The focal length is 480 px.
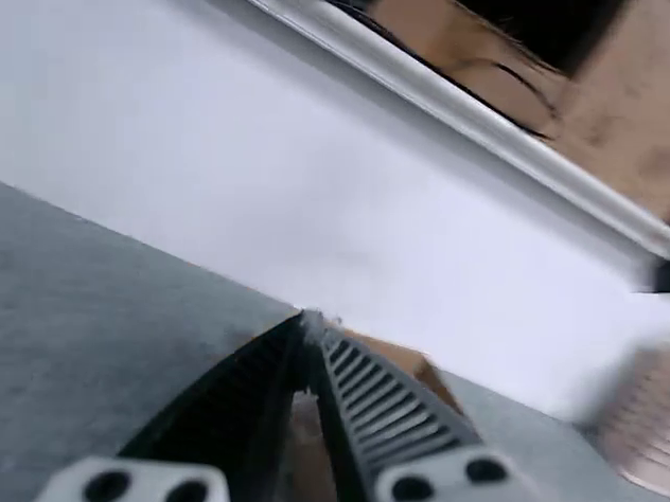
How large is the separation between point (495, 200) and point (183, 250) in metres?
0.32

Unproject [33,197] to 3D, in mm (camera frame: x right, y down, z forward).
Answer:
(-278, -49, 442)

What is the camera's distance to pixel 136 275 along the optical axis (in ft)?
1.37

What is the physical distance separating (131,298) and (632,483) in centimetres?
59.6

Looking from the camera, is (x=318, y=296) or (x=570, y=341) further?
(x=570, y=341)

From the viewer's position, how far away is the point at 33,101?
16.17 inches

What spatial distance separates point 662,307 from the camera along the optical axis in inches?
22.61

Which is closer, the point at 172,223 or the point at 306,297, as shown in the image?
the point at 172,223

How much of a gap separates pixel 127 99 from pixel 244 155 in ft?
0.36

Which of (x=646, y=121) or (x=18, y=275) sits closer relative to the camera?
(x=18, y=275)

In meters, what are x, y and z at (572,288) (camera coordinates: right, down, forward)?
(0.273, 0.043, 0.549)

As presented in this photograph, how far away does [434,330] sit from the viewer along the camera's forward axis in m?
0.55

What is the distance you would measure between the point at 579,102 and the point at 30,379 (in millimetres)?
549

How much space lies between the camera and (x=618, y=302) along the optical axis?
564 mm

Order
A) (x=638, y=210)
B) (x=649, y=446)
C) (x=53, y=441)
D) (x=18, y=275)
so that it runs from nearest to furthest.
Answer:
(x=53, y=441)
(x=18, y=275)
(x=638, y=210)
(x=649, y=446)

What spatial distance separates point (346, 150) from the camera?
456 millimetres

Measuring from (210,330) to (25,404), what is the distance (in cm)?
15.8

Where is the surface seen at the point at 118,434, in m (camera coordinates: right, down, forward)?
(-0.122, 0.104, 0.270)

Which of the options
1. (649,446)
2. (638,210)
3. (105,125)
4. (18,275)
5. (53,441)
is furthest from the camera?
(649,446)

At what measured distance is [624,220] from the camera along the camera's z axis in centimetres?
49.0

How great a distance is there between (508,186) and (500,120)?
0.09 meters

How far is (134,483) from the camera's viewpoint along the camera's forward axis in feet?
0.24

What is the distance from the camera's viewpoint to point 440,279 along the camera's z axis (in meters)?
0.53
